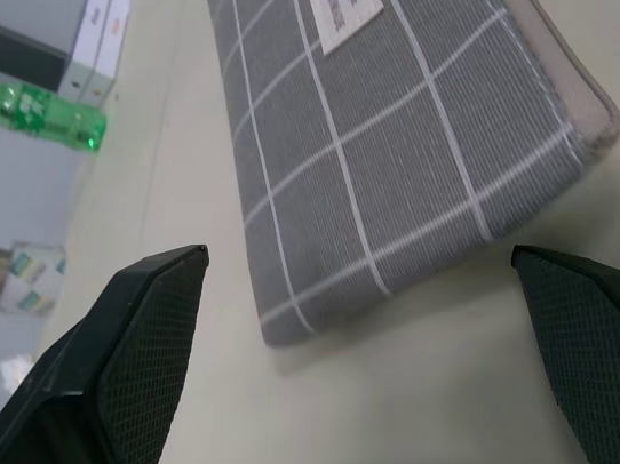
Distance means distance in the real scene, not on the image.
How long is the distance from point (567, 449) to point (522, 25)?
0.089 metres

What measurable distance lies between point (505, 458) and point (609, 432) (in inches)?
1.07

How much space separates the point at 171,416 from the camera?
0.265 ft

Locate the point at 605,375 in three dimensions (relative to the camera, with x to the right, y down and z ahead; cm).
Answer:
(4.6, 2.2, 6.9)

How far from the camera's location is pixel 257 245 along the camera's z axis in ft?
0.532

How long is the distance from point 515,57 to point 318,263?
74 mm

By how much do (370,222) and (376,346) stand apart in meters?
0.034

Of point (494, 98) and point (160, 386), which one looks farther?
point (494, 98)

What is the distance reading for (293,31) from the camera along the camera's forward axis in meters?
0.165

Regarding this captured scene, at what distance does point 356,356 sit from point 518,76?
0.083m

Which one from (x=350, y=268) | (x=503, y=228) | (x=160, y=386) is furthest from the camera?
(x=350, y=268)

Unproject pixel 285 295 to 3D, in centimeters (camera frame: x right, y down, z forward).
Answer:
(-0.8, 2.0, 14.5)

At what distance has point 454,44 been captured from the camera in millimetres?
111

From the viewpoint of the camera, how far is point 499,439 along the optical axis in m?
0.093

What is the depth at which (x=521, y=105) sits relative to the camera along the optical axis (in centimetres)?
9.6

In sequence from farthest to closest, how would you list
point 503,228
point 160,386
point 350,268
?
point 350,268, point 503,228, point 160,386

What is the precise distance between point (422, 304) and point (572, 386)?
41mm

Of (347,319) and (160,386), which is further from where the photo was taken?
(347,319)

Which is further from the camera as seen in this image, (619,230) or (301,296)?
(301,296)

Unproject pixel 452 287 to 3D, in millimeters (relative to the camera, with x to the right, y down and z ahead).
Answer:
(34, 13, 109)

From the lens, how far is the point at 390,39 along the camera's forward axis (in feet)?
0.417

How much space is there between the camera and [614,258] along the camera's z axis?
8.6 centimetres

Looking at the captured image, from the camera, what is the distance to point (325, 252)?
13.3 centimetres
